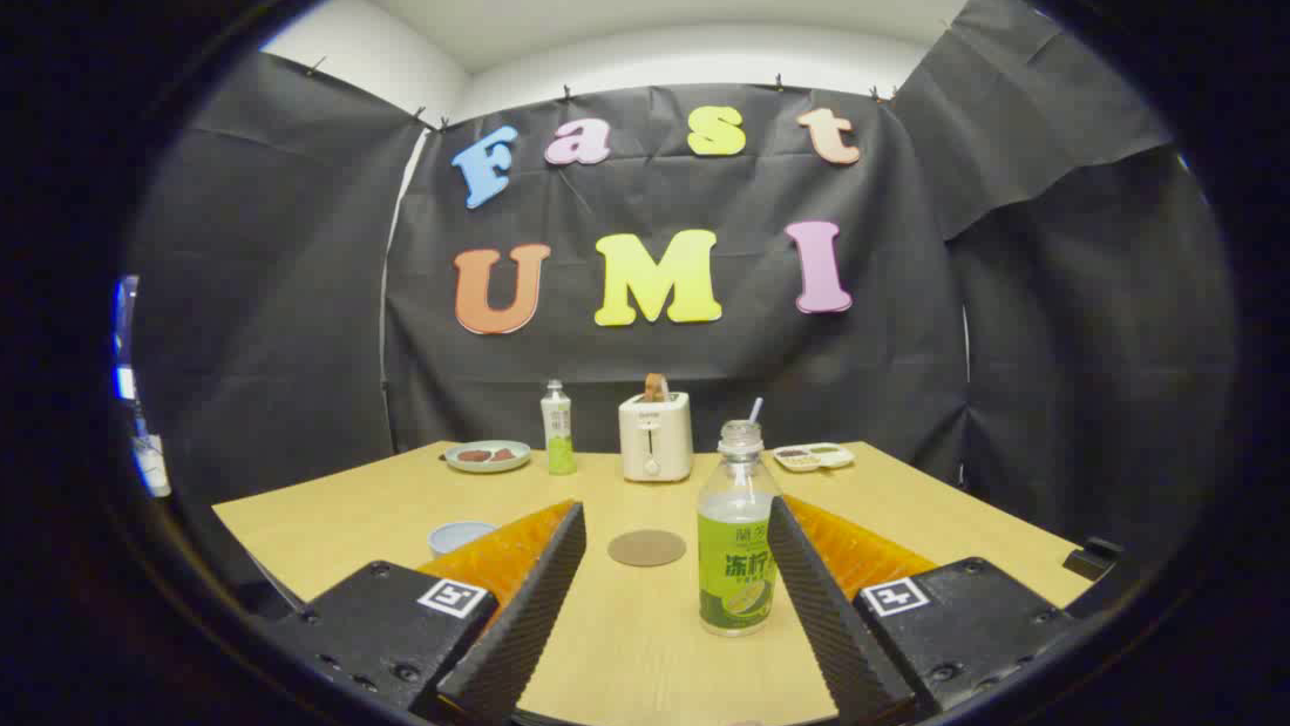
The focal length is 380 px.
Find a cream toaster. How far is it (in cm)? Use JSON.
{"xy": [656, 435], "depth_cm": 66.9}
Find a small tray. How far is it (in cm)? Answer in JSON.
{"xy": [813, 458], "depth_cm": 72.8}
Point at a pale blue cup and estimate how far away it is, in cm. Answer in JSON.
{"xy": [459, 536], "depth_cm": 25.4}
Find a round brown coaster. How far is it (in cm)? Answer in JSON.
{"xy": [645, 549], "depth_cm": 40.2}
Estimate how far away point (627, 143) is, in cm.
102.2
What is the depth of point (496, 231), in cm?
101.6
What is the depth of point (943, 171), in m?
0.754
